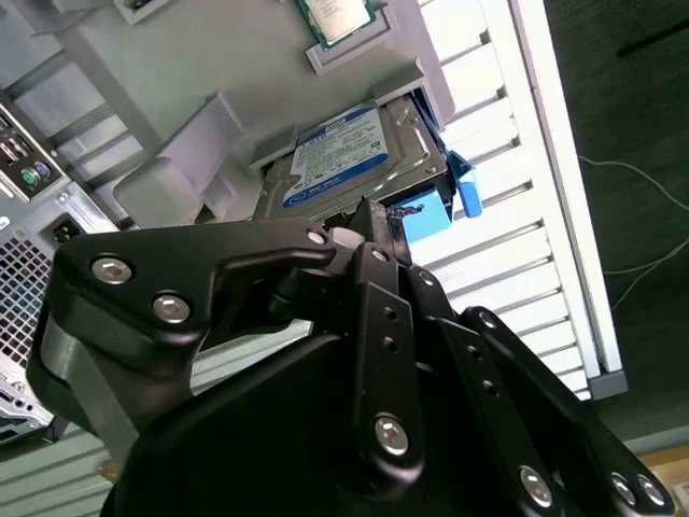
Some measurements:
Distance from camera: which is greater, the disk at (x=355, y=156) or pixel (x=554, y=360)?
Pixel (x=554, y=360)
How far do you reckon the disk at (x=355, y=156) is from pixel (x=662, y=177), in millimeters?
1382mm
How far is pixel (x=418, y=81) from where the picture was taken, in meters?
0.254m
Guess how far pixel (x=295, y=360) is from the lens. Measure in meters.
0.080m
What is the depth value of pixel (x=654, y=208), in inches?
50.5in
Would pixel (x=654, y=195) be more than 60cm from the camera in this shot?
Yes
